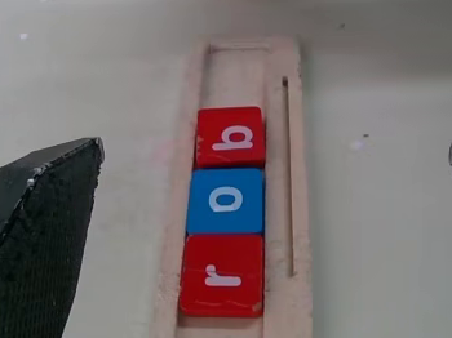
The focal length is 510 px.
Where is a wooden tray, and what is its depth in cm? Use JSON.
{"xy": [252, 71], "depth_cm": 25.9}
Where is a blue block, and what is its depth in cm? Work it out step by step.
Location: (226, 196)
Edge pixels: (188, 201), (262, 200)
Apparent size = √((262 - 188)² + (201 - 200)²) = 74 px
True size ≈ 3.0 cm
Depth = focal length × true size / apparent size = 510 × 3.0 / 74 = 20.7 cm
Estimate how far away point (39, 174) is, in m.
0.075
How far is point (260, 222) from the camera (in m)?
0.202
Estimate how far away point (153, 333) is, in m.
0.182
